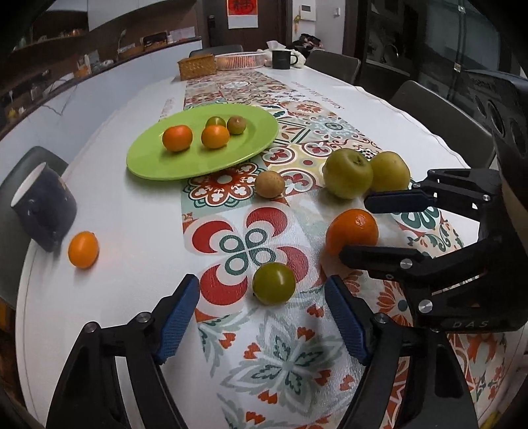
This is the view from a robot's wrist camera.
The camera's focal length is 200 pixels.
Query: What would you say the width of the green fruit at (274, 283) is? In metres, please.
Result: 0.027 metres
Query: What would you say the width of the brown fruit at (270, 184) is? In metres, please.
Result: 0.029 metres
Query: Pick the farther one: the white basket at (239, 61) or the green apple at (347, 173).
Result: the white basket
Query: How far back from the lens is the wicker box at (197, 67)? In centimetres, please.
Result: 62.4 centimetres
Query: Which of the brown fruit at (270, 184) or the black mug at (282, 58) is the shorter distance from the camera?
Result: the brown fruit
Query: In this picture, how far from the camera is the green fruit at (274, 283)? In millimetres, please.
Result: 117 millimetres
